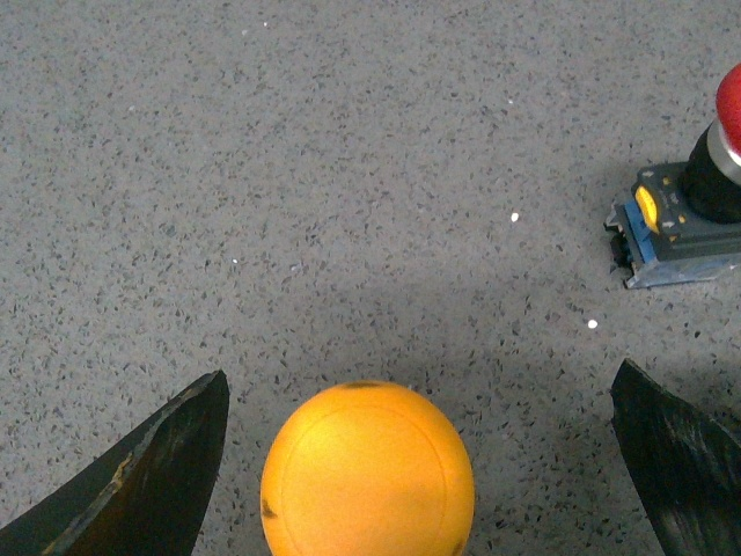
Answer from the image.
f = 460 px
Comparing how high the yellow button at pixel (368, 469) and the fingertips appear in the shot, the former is lower.
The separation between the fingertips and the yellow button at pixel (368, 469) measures 1.0in.
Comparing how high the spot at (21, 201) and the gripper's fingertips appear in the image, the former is higher.
